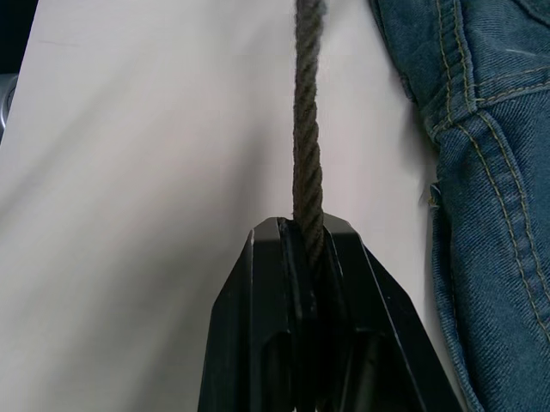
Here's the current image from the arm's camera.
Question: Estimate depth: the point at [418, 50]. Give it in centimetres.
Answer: It's 16.7 cm away.

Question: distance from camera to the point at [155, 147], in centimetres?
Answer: Looks like 14.4 cm.

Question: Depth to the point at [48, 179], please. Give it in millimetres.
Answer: I'd say 137 mm.

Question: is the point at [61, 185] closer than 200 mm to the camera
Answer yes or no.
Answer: yes

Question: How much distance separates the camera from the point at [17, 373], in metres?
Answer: It's roughly 0.109 m from the lens.

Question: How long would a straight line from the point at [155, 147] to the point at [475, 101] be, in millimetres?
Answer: approx 136 mm

